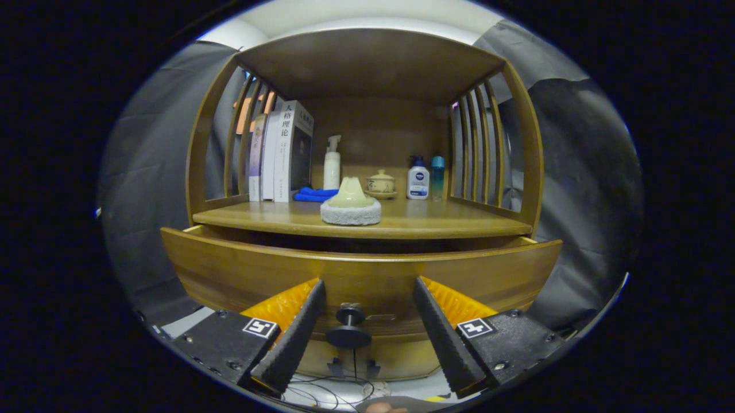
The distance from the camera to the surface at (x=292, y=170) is 37.7 cm.
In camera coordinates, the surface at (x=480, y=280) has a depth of 14.2 cm.
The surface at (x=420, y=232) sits 18.9 cm from the camera.
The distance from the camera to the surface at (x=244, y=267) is 13.1 cm.
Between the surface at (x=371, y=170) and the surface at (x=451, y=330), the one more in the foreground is the surface at (x=451, y=330).
